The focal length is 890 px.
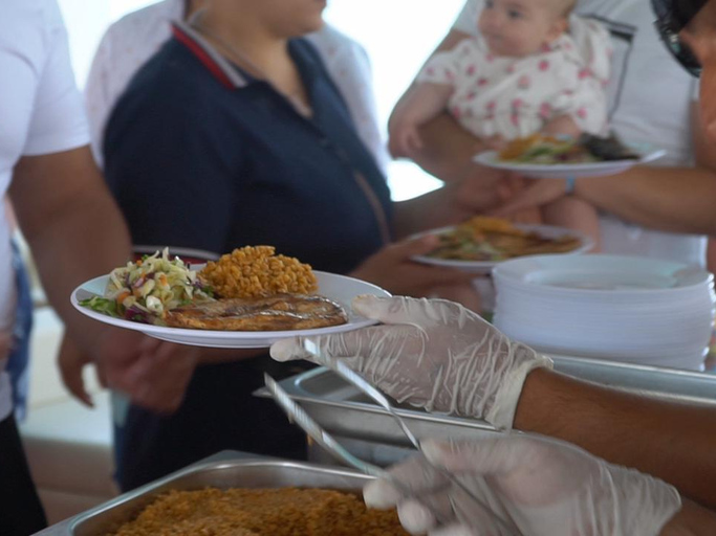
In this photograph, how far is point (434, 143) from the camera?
7.33 ft

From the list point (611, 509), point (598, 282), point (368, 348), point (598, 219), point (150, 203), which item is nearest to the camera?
point (611, 509)

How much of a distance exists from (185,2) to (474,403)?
48.5 inches

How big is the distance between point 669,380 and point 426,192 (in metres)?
1.04

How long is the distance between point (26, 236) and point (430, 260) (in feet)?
2.30

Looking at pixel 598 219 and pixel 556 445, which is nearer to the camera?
pixel 556 445

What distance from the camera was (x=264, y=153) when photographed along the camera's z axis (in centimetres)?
168

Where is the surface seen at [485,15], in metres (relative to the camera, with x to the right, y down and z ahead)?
(0.31, -0.61, 2.14)

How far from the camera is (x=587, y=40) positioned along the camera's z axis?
6.66 feet

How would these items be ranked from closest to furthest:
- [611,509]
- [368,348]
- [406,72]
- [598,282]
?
[611,509] < [368,348] < [598,282] < [406,72]

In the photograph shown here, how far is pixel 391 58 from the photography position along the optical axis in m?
2.67

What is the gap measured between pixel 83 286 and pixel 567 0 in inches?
62.2

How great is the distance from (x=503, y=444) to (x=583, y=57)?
160 cm

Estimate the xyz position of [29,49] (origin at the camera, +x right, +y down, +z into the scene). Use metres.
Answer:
(-0.48, -0.32, 1.31)

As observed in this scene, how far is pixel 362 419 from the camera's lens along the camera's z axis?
0.98 m

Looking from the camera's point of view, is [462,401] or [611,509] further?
[462,401]

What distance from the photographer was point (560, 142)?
6.15ft

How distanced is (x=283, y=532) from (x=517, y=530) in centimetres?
25

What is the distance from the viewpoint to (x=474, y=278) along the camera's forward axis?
76.3 inches

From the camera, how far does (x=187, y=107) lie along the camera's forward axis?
1.65 m

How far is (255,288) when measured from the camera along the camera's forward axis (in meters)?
0.92

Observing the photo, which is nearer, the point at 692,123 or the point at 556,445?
the point at 556,445

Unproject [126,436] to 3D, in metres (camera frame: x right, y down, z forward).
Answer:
(-0.49, 0.35, 1.87)
